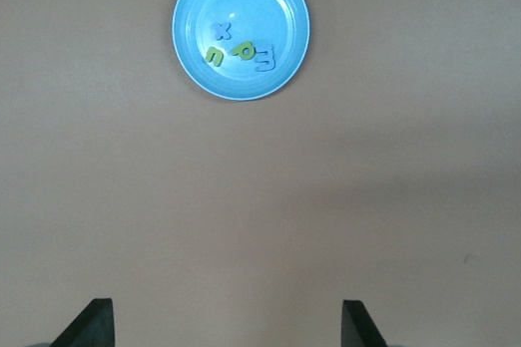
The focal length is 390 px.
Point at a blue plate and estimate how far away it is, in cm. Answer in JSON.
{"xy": [241, 16], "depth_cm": 57.2}
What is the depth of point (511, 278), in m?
0.654
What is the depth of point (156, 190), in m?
0.629
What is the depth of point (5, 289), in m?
0.664
